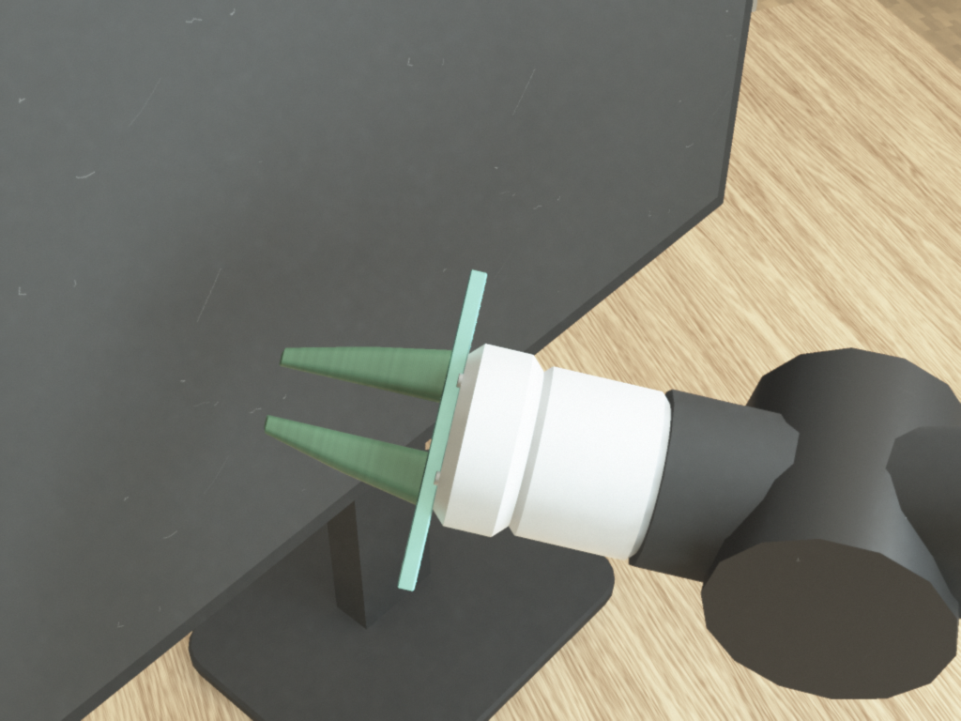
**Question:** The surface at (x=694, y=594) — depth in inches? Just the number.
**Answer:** 34.2

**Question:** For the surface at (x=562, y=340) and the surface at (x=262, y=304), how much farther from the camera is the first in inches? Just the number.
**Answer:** 16.9

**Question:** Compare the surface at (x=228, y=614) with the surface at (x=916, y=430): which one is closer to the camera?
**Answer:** surface at (x=916, y=430)

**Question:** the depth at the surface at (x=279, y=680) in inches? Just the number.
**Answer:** 32.0

